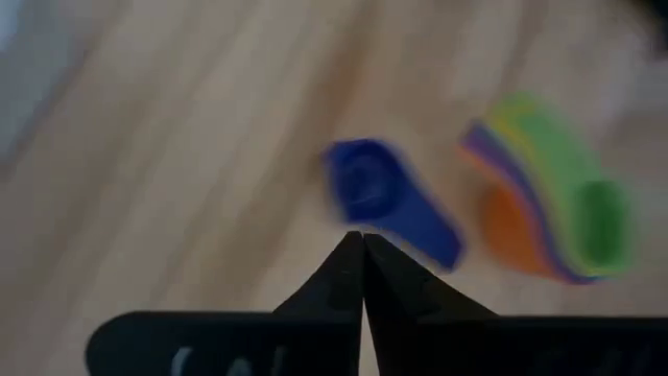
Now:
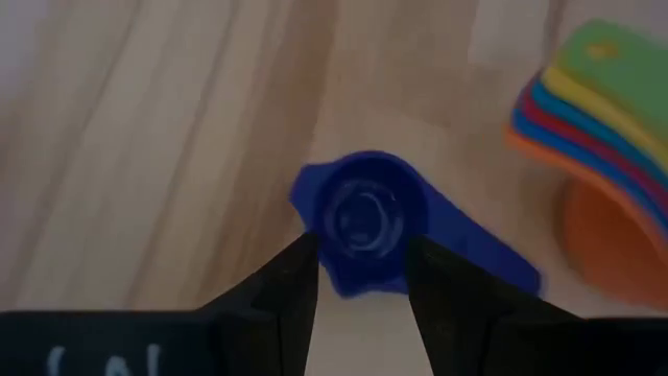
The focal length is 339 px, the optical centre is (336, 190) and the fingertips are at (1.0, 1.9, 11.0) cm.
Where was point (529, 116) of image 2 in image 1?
[476, 137]
